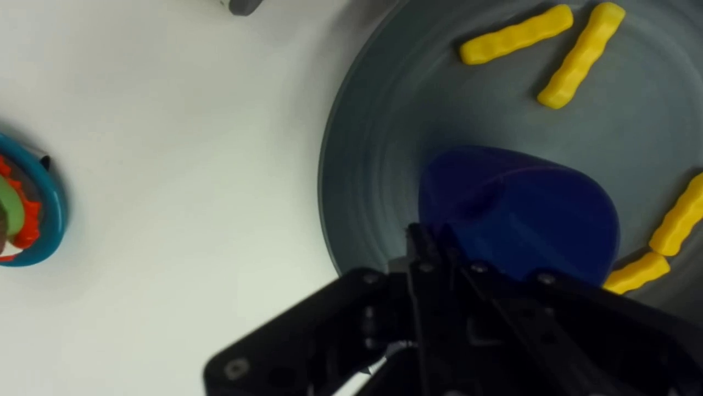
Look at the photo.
### How much distance separates the camera from the surface at 239,201? Use a full sentence.
Relative to the camera, the surface at 239,201 sits at a depth of 25.4 cm.

### How much distance separates the camera from the blue cup at 526,214? Use a full sentence.
Relative to the camera, the blue cup at 526,214 sits at a depth of 20.3 cm.

### How much distance separates the camera from the surface at 658,207? Use a full sentence.
Relative to the camera, the surface at 658,207 sits at a depth of 24.0 cm.

### How much distance separates the camera from the surface at 608,125? Use a full sentence.
Relative to the camera, the surface at 608,125 sits at a depth of 22.3 cm.

### How much distance separates the camera from the surface at 489,86? Use a full sentence.
Relative to the camera, the surface at 489,86 sits at a depth of 21.6 cm.

